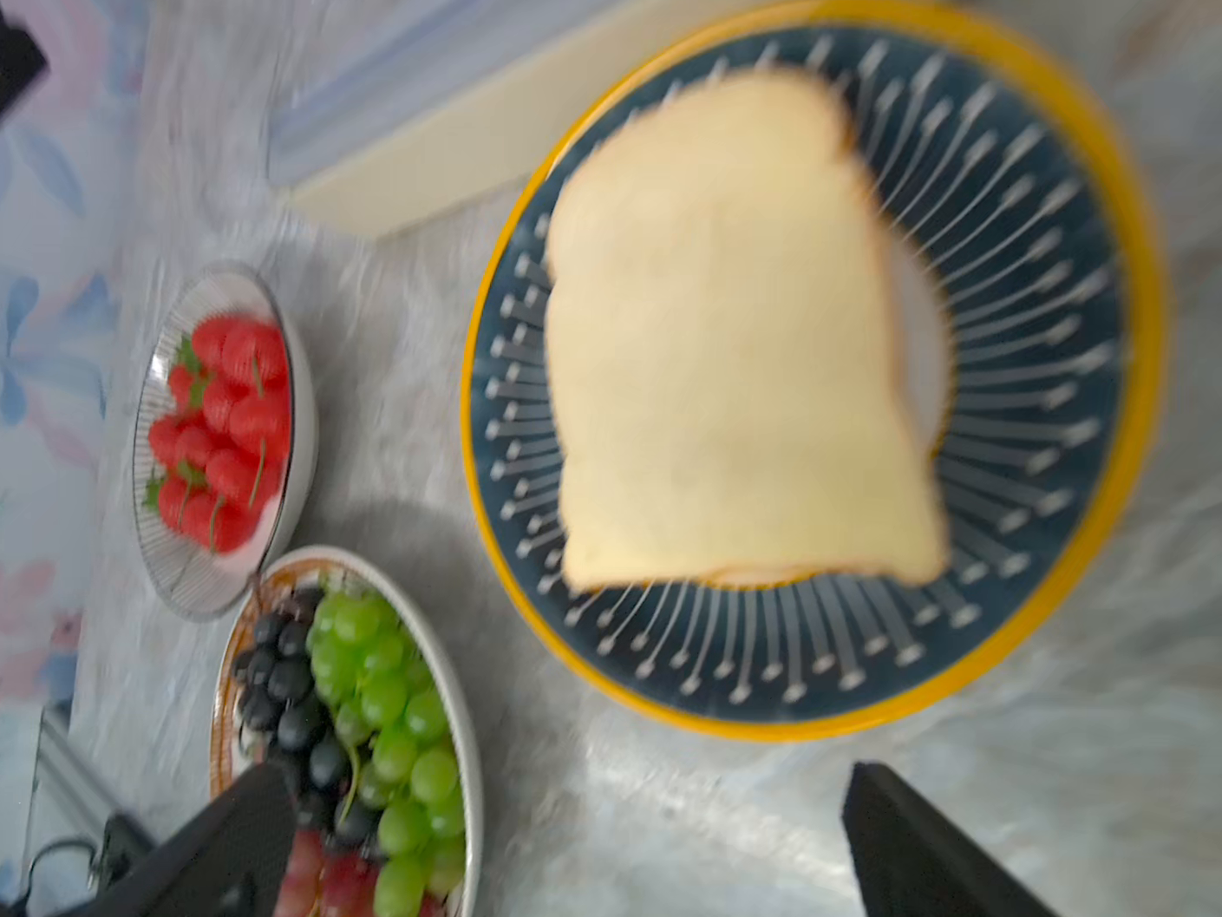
Q1. What's the depth of the plate at 988,146 in this frame? Report lengths in mm.
A1. 155mm

Q2. Would you mind estimating how wide the plate at 988,146 is? Report lengths in mm.
A2. 215mm

